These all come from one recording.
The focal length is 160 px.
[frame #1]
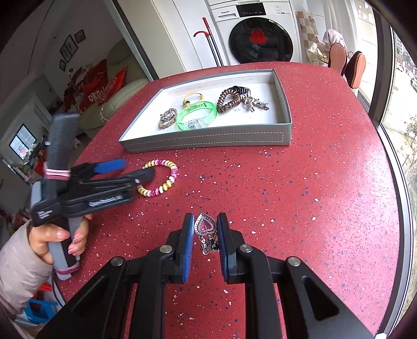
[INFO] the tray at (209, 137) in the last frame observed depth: 21.3 cm.
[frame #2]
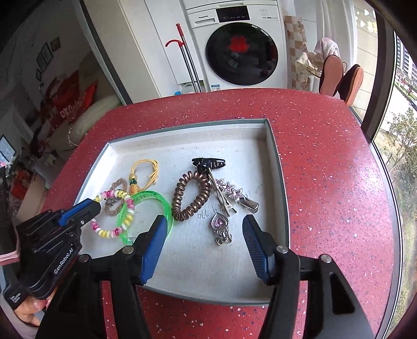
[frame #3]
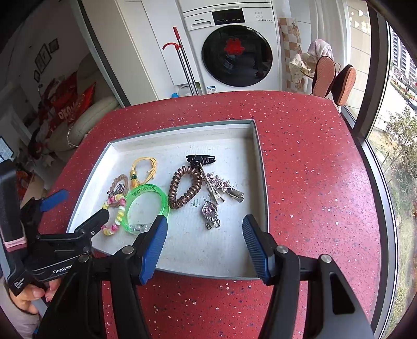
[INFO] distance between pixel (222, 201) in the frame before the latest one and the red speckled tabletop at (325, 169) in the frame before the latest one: 14.6 cm.
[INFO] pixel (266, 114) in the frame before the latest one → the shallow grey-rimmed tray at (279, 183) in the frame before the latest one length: 16.7 cm.
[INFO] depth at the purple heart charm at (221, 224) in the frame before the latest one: 15.9 cm.
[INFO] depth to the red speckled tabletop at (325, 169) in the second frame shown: 16.8 cm.
